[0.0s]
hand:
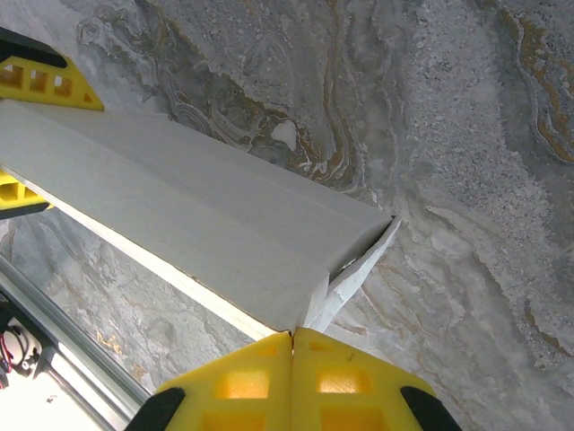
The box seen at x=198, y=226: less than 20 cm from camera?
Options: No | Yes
Yes

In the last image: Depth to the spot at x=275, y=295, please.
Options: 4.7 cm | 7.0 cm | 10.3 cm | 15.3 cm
10.3 cm

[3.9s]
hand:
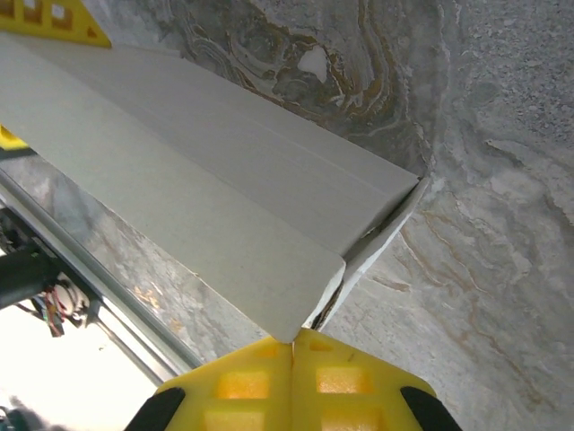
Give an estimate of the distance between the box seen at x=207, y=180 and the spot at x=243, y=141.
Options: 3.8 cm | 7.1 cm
3.8 cm

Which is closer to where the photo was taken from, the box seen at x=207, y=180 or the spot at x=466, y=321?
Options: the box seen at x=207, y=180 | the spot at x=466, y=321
the box seen at x=207, y=180

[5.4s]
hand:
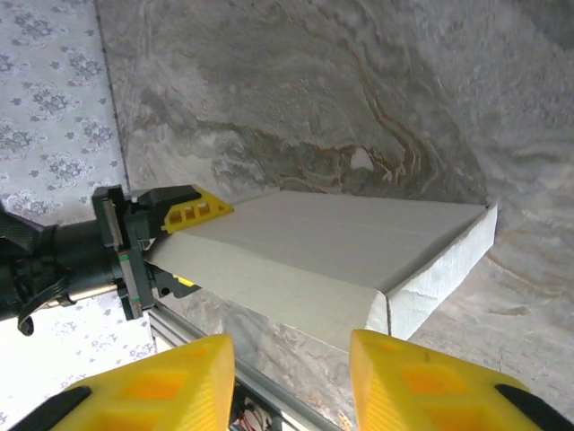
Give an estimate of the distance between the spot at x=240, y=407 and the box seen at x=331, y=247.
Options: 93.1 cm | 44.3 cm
44.3 cm

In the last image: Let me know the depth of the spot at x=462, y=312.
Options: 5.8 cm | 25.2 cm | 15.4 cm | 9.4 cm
25.2 cm

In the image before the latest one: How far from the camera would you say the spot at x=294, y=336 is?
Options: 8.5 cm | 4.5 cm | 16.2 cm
8.5 cm

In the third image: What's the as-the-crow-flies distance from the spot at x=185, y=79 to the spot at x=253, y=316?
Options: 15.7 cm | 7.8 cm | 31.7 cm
31.7 cm

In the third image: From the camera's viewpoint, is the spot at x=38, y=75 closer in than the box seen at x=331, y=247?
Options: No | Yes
No

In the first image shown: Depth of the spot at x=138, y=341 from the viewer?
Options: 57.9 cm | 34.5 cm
34.5 cm

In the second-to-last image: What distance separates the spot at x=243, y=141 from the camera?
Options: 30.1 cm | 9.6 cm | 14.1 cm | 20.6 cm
14.1 cm

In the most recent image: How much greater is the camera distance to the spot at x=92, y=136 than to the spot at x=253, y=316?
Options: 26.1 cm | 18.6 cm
18.6 cm

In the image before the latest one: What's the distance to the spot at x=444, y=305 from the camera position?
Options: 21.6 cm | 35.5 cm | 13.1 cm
21.6 cm

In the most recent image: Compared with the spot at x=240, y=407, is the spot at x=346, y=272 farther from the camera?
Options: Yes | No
No

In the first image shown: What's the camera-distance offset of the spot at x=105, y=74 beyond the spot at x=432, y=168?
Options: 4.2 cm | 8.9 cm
8.9 cm

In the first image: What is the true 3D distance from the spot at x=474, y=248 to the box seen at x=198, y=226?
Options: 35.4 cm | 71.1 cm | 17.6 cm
17.6 cm

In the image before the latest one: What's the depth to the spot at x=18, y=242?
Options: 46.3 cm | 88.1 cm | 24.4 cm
46.3 cm

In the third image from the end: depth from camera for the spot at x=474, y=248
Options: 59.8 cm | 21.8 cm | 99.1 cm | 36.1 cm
21.8 cm

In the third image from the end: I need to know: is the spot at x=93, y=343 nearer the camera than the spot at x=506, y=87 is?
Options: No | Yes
No

